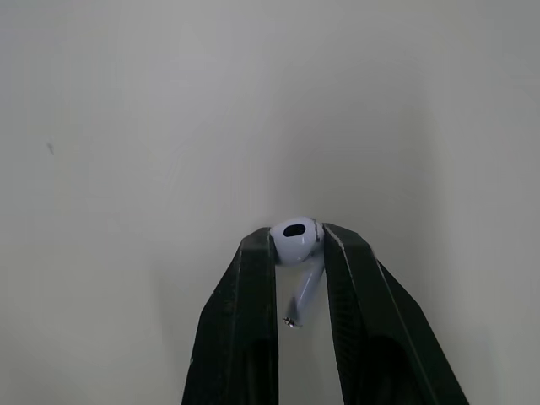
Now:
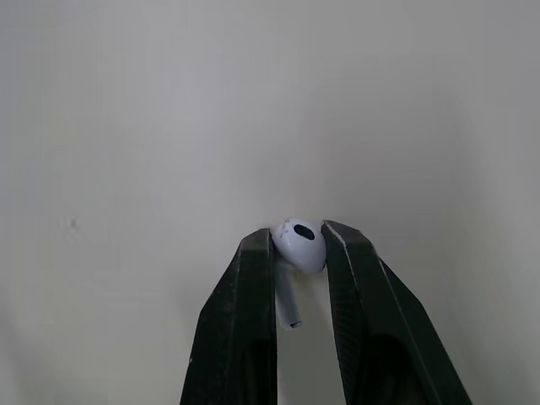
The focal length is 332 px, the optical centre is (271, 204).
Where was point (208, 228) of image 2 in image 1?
[222, 148]
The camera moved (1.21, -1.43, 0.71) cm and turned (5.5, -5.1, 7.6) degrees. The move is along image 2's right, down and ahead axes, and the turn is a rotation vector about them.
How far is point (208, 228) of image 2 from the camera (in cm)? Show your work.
In image 1: (222, 148)
Lens distortion: small
With the camera's turn undone = (222, 148) rotated by (-5.5, 5.1, -7.6) degrees = (247, 186)
Parallax in y = 186 − 228 = -42 px
Pixels from centre = 186 − 204 = -18 px
Depth = (focal length × move down − pixels from centre × move ahead) ÷ parallax = (332 × (-1.43) − (-18) × 0.71) ÷ (-42) = (-474.76 − (-12.78)) ÷ (-42) = -461.98 ÷ (-42) = 11.0 cm
